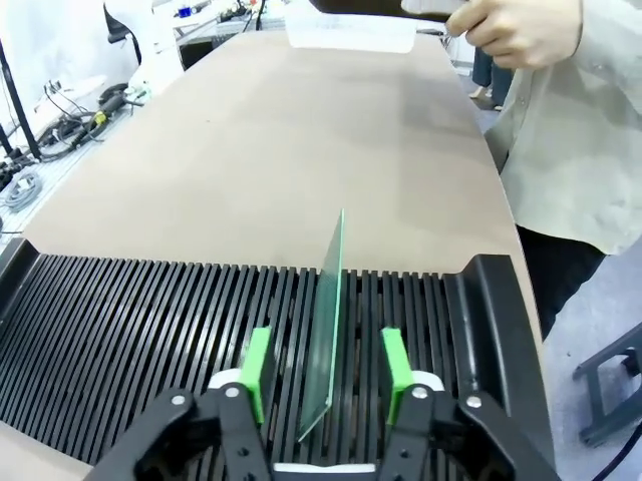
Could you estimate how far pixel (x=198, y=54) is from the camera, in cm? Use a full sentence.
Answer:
Looking through the camera, pixel (x=198, y=54) is about 240.1 centimeters away.
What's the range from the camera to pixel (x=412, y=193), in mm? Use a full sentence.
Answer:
Pixel (x=412, y=193) has a depth from the camera of 372 millimeters.
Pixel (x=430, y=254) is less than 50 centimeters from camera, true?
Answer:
yes
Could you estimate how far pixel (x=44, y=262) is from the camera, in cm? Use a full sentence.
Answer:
The depth of pixel (x=44, y=262) is 29.9 centimeters.
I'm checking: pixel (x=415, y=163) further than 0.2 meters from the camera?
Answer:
yes
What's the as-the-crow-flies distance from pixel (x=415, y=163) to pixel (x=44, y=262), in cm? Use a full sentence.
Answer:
Measured in 3D, the distance from pixel (x=415, y=163) to pixel (x=44, y=262) is 43.5 centimeters.
